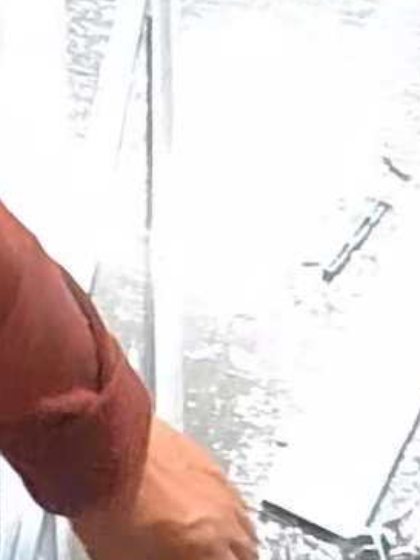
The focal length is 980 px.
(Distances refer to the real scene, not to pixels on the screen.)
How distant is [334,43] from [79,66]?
212 mm

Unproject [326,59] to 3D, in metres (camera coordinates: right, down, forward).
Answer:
(0.096, -0.179, 0.827)

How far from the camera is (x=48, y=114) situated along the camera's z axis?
826mm

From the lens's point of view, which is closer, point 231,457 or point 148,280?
point 231,457

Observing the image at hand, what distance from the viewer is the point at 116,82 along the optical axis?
82.3 cm

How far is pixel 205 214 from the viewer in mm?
742

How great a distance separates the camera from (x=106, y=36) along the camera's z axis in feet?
2.821

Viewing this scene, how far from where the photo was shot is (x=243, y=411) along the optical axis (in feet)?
2.146

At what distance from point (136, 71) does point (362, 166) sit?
208 mm

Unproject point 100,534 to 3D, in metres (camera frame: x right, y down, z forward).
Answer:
(-0.056, 0.129, 0.484)

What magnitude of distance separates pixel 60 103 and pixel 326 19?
23.6 cm

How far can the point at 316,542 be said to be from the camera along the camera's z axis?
597 mm

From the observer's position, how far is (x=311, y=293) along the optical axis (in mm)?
706

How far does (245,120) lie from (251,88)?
0.037 meters

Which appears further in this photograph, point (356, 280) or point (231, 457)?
point (356, 280)

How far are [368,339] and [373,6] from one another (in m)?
0.325

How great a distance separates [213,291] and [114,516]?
263 mm

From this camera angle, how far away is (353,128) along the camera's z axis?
0.788m

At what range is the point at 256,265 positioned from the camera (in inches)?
28.22

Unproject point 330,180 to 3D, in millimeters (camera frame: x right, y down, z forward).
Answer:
(92, -75, 761)
